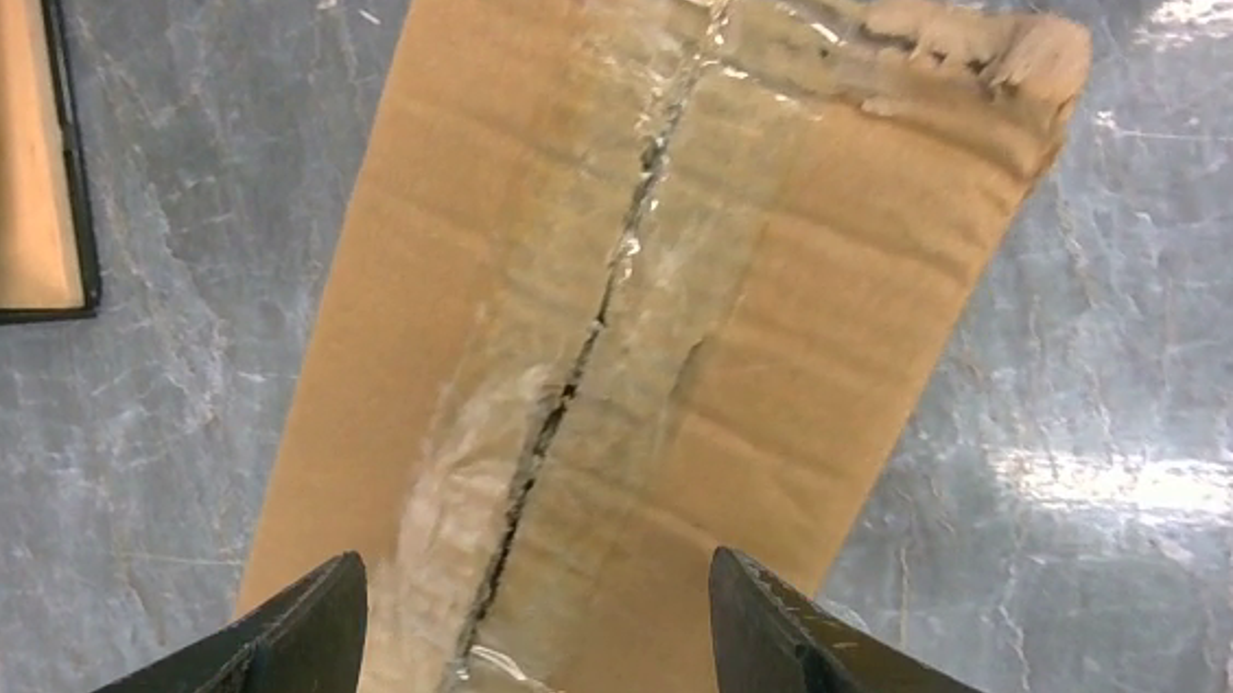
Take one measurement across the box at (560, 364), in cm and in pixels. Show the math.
Real size ≈ 10.9 cm
Edge pixels: (342, 244), (849, 523)
Size in pixels = √((849 − 342)² + (523 − 244)²) = 579 px
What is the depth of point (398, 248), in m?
0.164
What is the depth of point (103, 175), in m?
0.346
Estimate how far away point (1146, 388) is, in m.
0.247
